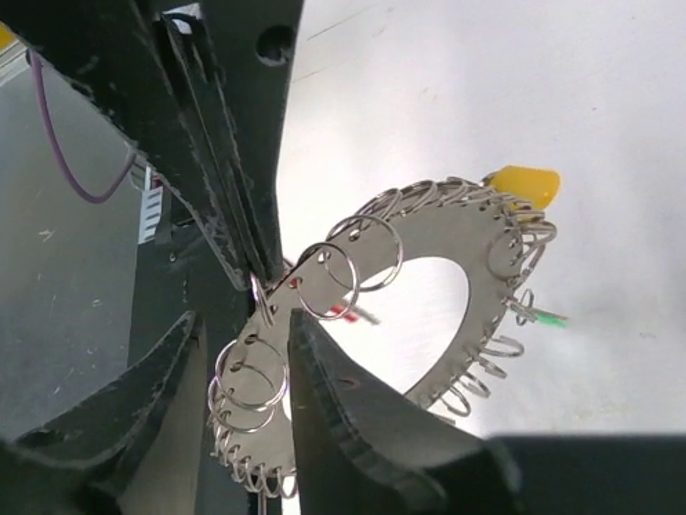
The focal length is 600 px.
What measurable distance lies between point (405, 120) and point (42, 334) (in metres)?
0.413

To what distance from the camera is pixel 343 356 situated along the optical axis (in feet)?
0.368

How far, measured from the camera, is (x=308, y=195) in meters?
0.471

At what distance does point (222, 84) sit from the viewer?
0.365ft

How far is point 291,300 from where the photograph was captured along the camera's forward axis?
18.1 centimetres

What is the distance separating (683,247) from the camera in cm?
34.1

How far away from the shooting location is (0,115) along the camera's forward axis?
0.782m

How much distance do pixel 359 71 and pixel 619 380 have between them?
29.6cm

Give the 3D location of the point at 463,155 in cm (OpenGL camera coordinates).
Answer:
(7.9, 6.9, -42.0)

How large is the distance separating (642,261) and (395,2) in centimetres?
28.4

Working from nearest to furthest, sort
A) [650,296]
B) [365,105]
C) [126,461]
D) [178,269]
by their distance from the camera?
[126,461] → [650,296] → [365,105] → [178,269]

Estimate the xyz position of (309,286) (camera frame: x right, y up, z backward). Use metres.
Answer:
(-0.011, -0.009, -0.182)

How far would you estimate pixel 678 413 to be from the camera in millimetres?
316

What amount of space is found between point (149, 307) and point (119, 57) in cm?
44.3

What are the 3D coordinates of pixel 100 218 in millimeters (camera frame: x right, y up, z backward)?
(-253, 40, -590)

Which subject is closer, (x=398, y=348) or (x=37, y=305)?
(x=398, y=348)

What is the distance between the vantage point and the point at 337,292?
0.187 m

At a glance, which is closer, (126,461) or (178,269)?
(126,461)

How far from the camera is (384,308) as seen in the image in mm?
407

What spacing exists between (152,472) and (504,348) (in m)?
0.320

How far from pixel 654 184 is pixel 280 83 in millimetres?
303

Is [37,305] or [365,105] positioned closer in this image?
[365,105]

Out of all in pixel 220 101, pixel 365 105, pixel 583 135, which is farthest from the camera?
pixel 365 105
